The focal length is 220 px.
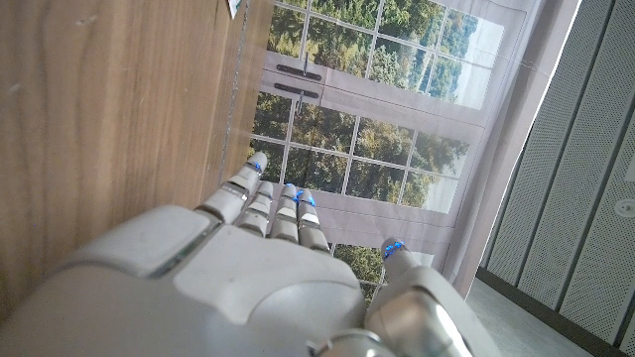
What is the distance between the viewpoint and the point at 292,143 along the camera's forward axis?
0.652 meters

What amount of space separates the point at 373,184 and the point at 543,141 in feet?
4.065

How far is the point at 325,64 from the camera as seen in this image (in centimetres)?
62.9

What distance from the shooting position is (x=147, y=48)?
0.489 feet

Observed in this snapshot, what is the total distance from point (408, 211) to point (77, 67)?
2.551ft

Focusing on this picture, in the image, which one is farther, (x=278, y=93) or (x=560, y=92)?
(x=560, y=92)

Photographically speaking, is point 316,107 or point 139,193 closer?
point 139,193

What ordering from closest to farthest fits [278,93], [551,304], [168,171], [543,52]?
[168,171] → [278,93] → [543,52] → [551,304]

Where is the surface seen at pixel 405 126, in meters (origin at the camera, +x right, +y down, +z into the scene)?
(0.263, -0.173, 0.696)

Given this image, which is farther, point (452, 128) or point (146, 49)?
point (452, 128)

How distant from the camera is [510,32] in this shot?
0.681 meters

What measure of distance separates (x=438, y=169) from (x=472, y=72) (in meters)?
0.289

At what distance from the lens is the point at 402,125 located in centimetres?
69.4

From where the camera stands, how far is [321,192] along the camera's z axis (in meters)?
0.691

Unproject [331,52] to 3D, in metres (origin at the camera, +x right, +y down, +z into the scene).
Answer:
(0.030, -0.350, 0.626)

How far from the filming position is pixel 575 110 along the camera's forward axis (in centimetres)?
115.7

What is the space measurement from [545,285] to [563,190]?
0.454m

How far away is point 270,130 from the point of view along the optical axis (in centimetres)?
63.7

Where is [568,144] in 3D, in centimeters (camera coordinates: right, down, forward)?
(128.6, -20.2, 116.0)

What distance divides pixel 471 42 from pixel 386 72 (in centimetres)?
27.9

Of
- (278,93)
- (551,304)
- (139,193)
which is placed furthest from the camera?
(551,304)

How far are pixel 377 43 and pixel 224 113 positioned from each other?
1.678 feet

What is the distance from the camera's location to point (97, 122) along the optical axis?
0.122 m
